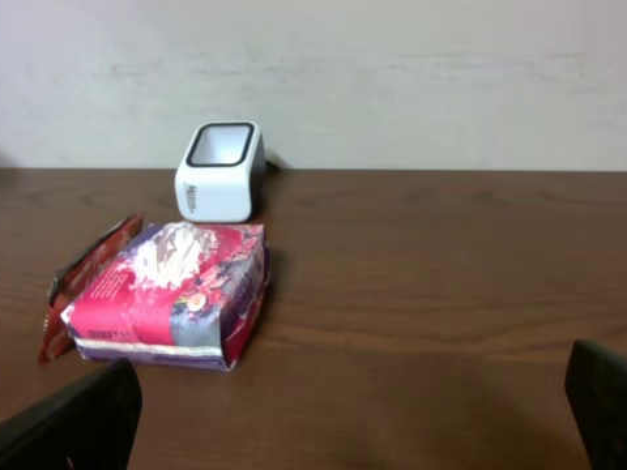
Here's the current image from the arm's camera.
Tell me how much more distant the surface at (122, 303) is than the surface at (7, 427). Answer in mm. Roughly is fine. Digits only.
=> 234
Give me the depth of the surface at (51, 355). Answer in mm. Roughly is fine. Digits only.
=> 340
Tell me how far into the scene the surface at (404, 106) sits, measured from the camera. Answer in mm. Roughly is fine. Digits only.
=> 558
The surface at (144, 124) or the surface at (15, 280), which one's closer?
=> surface at (15, 280)
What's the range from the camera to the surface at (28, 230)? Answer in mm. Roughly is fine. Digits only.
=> 532
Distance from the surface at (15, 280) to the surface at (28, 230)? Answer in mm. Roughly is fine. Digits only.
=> 112
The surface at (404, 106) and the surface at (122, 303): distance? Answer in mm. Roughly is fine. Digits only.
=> 421
